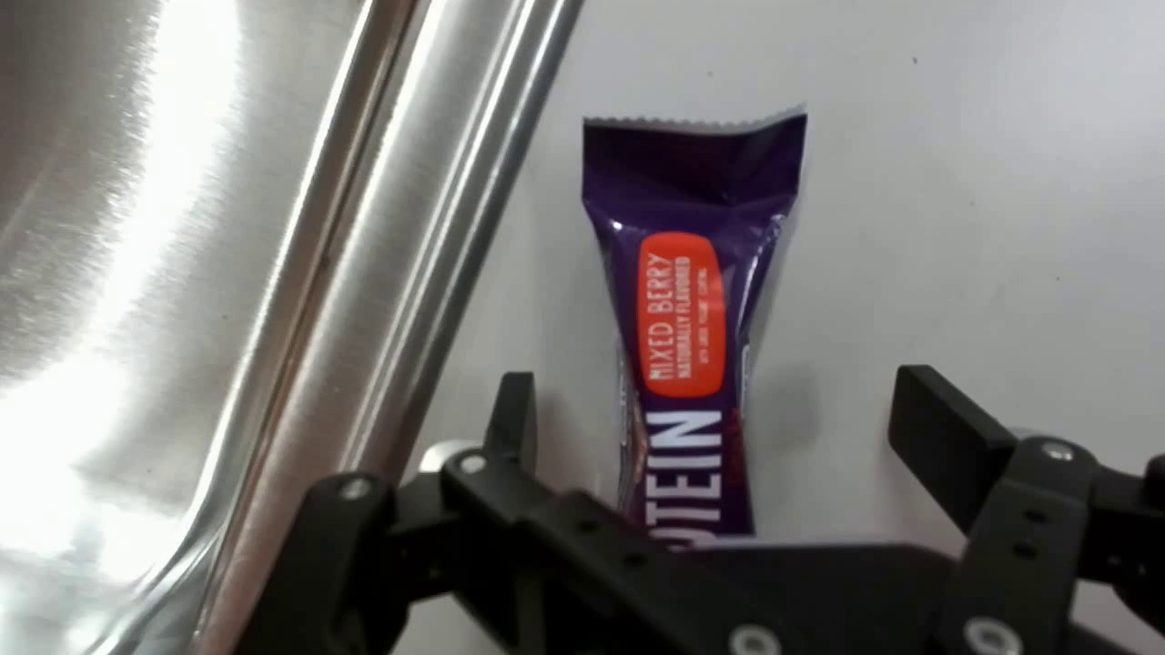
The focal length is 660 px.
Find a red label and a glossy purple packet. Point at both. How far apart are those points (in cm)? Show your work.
Red label: at (681, 289), depth ≈ 14.6 cm
Glossy purple packet: at (689, 185), depth ≈ 14.6 cm
Gap in the image plane ≈ 2.3 cm
Depth gap = 14.6 - 14.6 = 0.0 cm
Total distance = √(gap in the image plane² + depth gap²) = √(2.3² + 0.0²) = 2.3 cm
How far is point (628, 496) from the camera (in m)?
0.16
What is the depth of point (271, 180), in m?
0.17
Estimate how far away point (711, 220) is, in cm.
14.7
